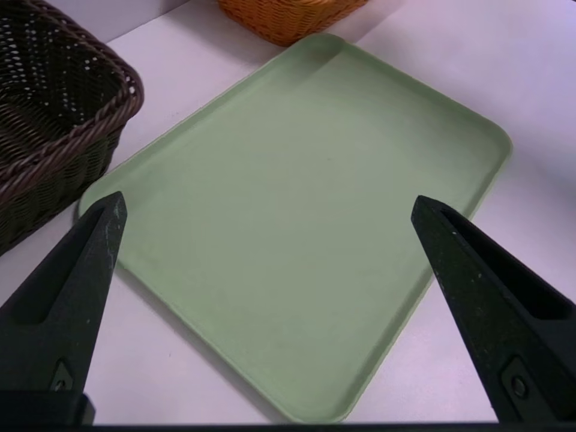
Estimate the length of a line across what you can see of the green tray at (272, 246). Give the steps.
True size ≈ 27.5 cm
Opposite edges: (168, 132), (424, 290)
Size in the image = √((424 − 168)² + (290 − 132)²) = 301 px
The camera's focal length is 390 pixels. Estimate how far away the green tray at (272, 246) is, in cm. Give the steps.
Depth = focal length × true size / size in the image = 390 × 27.5 / 301 = 35.6 cm
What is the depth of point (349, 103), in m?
0.437
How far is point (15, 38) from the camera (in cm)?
34.1
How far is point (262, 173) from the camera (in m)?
0.375
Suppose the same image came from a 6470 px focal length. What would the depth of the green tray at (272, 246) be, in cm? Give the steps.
Depth = focal length × true size / size in the image = 6470 × 27.5 / 301 = 591.1 cm
